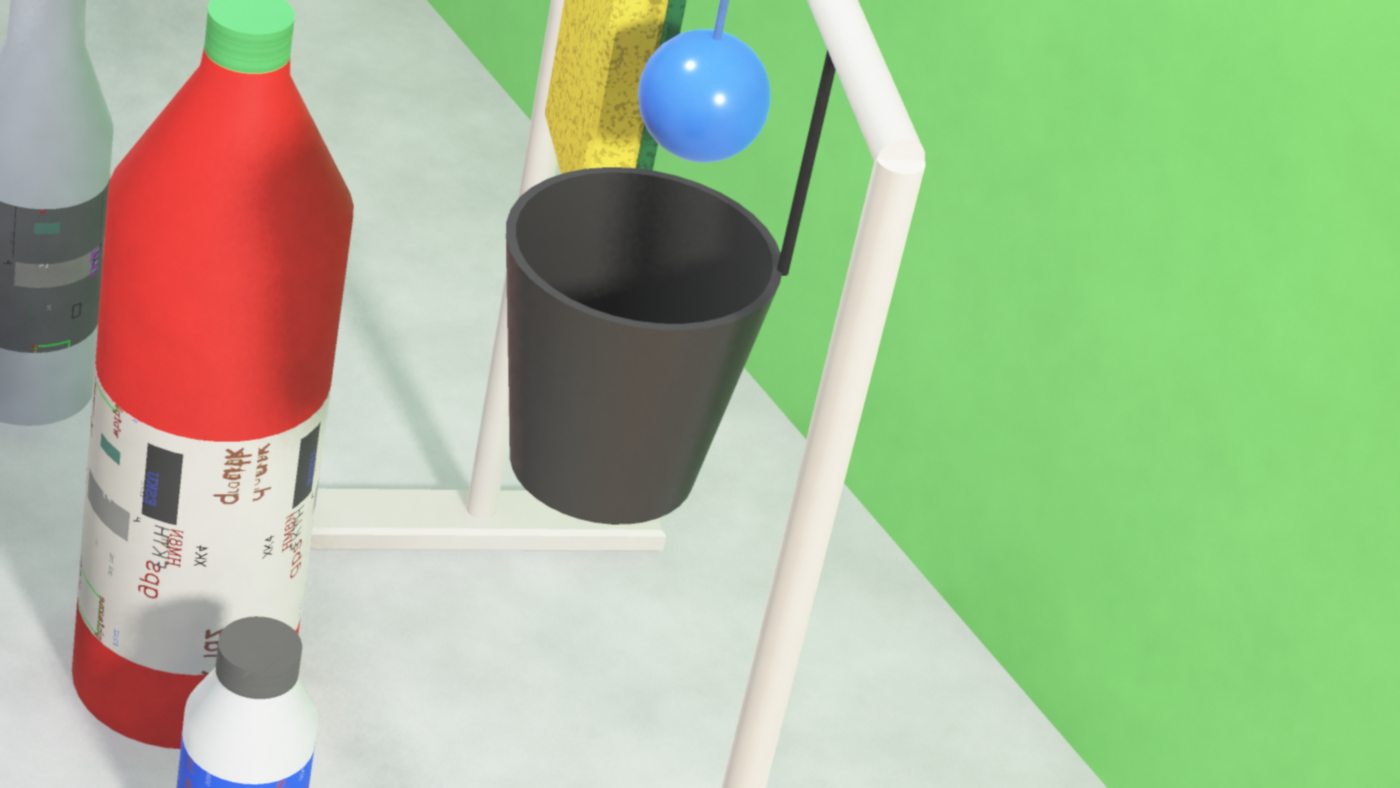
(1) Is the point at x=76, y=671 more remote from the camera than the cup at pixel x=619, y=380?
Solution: Yes.
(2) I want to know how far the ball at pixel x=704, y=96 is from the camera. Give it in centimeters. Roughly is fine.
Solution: 102 cm.
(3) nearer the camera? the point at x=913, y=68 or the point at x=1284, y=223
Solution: The point at x=1284, y=223.
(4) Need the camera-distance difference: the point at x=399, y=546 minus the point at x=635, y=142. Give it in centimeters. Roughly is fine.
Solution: 28 cm.
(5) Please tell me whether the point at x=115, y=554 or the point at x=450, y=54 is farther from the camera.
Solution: The point at x=450, y=54.
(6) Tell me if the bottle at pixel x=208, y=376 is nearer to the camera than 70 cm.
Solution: No.
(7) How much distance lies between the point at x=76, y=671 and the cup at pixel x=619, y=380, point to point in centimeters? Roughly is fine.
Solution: 43 cm.
